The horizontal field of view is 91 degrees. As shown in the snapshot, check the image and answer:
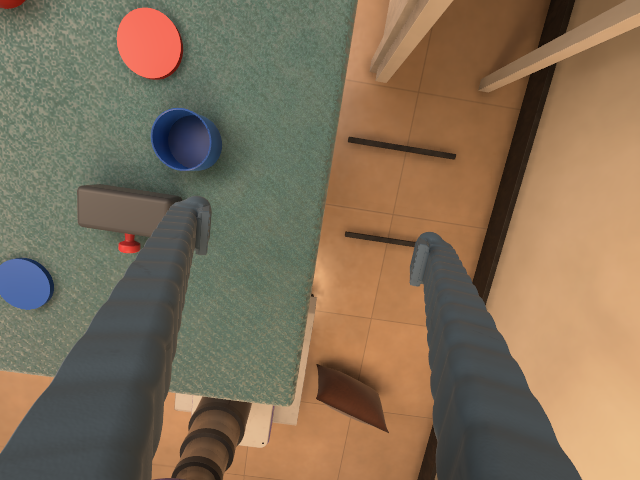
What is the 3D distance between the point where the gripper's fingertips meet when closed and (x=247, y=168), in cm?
22.5

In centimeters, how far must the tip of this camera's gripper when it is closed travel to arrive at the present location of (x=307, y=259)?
20.6

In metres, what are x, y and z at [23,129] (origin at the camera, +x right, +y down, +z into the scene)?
(-0.432, -0.161, 0.459)

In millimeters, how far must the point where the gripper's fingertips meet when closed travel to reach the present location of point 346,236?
928

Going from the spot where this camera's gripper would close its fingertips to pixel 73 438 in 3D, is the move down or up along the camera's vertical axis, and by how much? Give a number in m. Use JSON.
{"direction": "down", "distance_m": 0.037}

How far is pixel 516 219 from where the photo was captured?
1112 mm

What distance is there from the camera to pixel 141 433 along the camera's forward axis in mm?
62

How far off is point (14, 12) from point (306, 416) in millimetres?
1551

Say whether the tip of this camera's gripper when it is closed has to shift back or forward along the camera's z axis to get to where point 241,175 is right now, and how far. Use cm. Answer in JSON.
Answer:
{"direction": "forward", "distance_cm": 17.3}

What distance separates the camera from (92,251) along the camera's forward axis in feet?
1.642

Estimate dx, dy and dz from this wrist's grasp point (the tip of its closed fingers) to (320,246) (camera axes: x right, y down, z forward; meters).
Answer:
(0.008, 0.028, 0.961)

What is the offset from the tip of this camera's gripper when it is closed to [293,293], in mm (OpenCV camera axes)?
(-37, 90, 216)

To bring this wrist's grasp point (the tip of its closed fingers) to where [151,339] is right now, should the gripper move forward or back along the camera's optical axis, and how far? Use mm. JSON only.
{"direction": "back", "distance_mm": 216}

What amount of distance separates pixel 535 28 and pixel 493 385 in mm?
1449

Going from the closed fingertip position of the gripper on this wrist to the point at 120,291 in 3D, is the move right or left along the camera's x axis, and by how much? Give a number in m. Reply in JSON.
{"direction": "left", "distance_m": 0.063}

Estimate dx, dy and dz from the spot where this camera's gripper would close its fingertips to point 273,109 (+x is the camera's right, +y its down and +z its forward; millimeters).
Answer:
(-61, -187, 152)

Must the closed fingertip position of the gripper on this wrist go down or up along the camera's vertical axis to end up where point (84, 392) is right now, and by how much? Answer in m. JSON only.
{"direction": "down", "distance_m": 0.034}

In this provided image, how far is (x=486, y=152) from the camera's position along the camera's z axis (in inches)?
46.72

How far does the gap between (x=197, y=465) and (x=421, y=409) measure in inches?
41.26

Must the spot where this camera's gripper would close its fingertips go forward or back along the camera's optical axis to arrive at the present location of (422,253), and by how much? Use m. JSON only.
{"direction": "back", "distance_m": 0.039}
